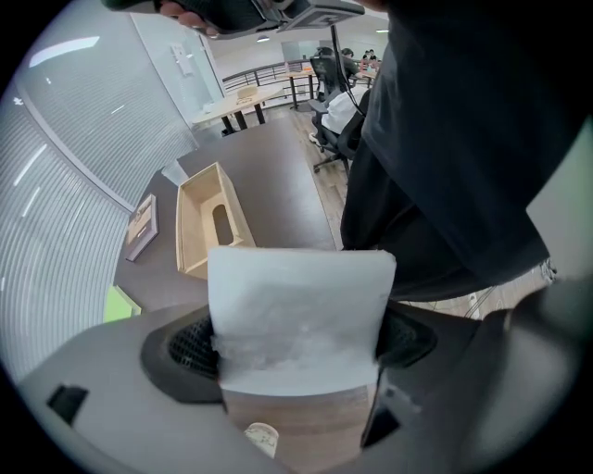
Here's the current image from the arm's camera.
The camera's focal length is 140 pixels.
Q1. As seen in the photo, which lies farther from the camera: the point at (321,168) or the point at (296,306)? Answer in a sentence.
A1. Of the point at (321,168) and the point at (296,306), the one sitting further away is the point at (321,168).

Q2. Report the depth value at the point at (267,291). Answer in a sentence.
A2. Along the camera's viewing axis, the point at (267,291) is 7.0 cm out.

Q3. Guess how far the point at (215,216) is from the lens. Tell me briefly.
A3. The point at (215,216) is at a depth of 31.1 cm.

